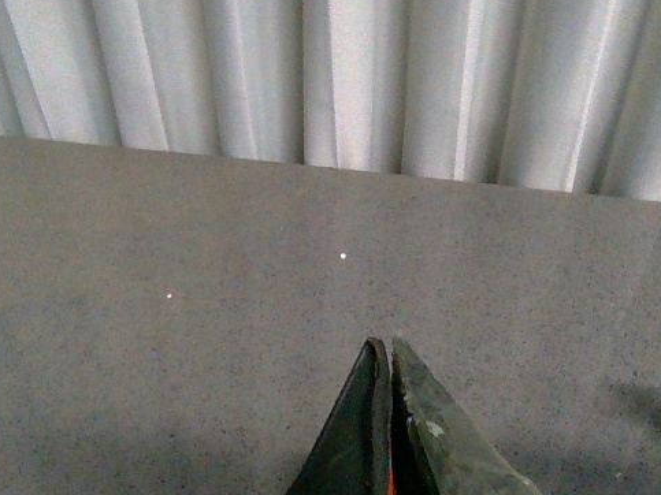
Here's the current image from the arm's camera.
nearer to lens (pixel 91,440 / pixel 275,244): pixel 91,440
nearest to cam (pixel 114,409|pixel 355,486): pixel 355,486
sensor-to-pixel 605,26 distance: 21.8 inches
